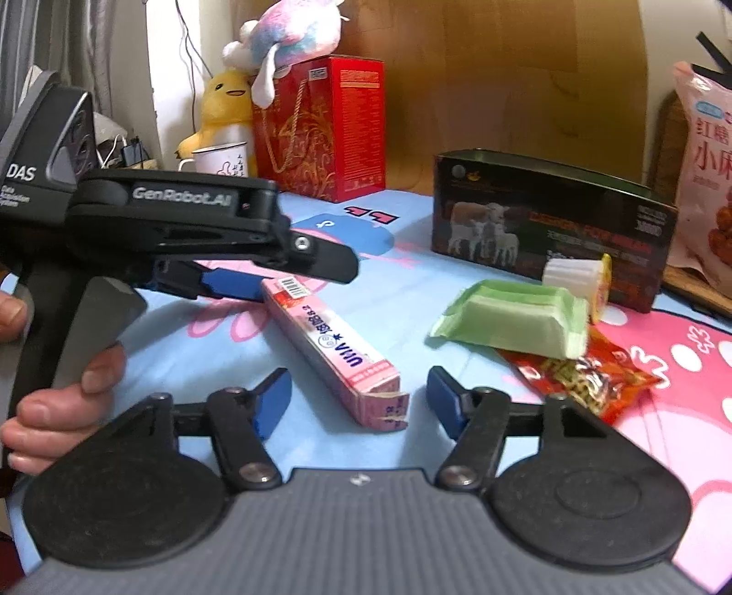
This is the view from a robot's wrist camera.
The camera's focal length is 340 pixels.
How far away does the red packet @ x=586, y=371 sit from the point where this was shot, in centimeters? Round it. 14 centimeters from the camera.
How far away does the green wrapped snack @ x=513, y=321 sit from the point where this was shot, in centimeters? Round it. 17 centimeters from the camera.
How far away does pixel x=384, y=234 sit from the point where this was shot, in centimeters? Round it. 33 centimeters from the camera.
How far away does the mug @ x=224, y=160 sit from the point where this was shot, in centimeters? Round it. 46 centimeters from the camera.
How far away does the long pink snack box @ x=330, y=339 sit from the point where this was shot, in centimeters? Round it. 16 centimeters from the camera.
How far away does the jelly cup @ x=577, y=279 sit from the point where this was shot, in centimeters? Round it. 18 centimeters from the camera.
